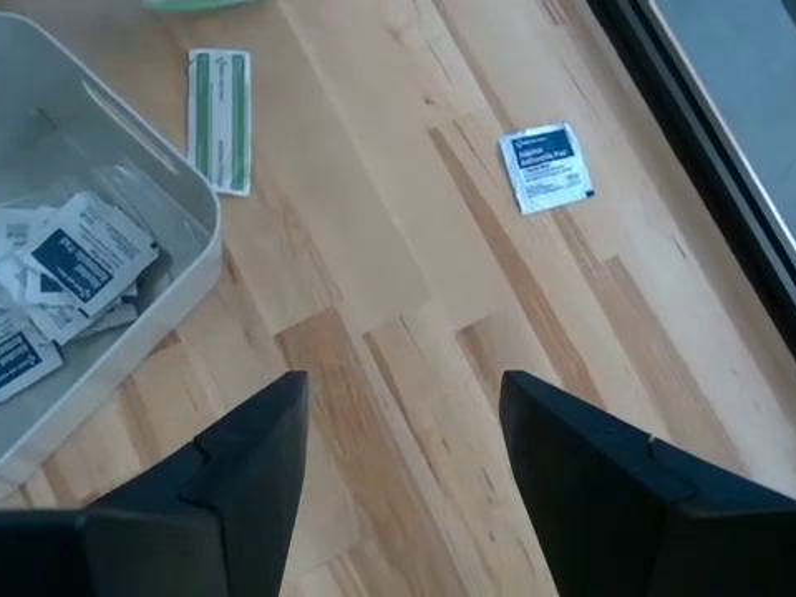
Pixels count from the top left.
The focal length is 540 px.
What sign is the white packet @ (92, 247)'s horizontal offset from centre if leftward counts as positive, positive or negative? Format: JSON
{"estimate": "positive"}
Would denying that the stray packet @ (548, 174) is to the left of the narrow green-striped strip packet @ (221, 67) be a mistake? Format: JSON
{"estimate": "no"}
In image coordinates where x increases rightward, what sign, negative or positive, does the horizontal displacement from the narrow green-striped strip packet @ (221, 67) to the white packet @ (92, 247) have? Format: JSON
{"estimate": "negative"}
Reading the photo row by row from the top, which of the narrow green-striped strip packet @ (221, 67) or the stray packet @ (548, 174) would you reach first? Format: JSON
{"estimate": "the narrow green-striped strip packet"}
